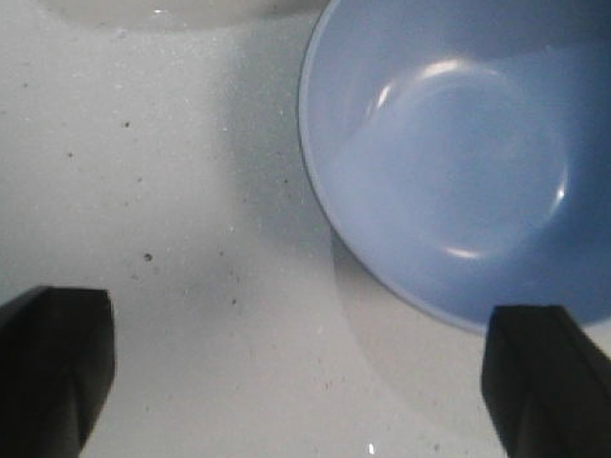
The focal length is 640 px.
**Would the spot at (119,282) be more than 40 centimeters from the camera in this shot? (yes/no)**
no

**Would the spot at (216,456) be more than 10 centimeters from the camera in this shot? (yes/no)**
yes

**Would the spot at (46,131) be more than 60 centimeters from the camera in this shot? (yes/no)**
no

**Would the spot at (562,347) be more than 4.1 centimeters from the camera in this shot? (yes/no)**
yes

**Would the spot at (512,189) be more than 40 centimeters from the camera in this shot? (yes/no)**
no

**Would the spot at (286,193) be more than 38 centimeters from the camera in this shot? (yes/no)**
no

